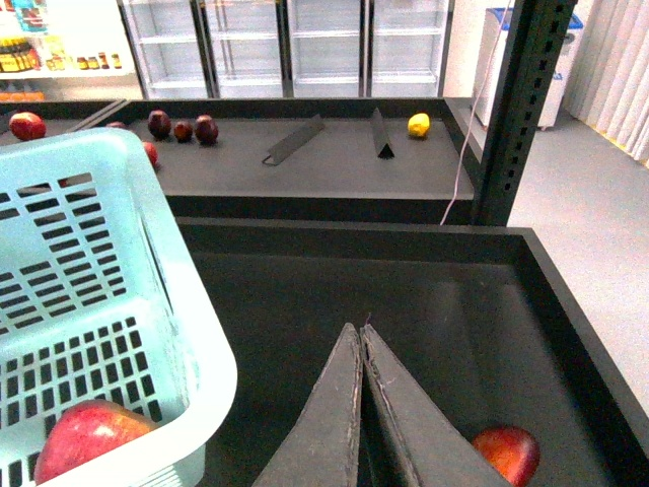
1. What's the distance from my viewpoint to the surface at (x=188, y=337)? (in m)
about 0.207 m
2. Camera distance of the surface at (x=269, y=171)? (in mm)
about 1121 mm
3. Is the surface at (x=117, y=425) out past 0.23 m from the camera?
yes
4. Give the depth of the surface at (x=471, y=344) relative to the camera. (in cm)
about 61.3 cm
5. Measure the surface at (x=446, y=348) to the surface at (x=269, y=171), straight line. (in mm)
about 713 mm
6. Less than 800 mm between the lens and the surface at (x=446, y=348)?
yes
